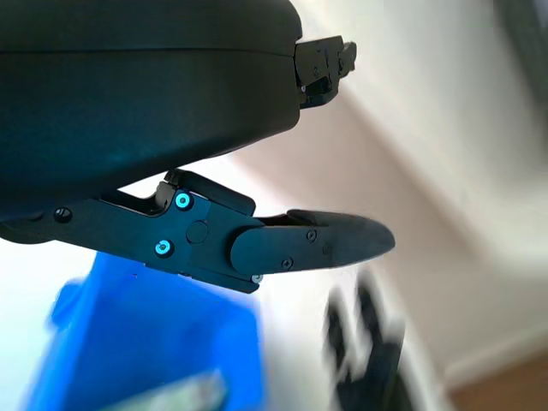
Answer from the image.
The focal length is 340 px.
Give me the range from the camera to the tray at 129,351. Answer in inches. roughly 10.8 inches
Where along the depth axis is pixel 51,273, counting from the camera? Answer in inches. roughly 10.6 inches
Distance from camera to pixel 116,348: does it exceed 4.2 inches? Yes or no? yes
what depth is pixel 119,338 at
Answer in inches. roughly 10.6 inches
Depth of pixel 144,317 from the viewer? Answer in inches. roughly 11.2 inches
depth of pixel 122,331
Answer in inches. roughly 10.6 inches
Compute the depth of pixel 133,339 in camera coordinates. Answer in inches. roughly 11.0 inches
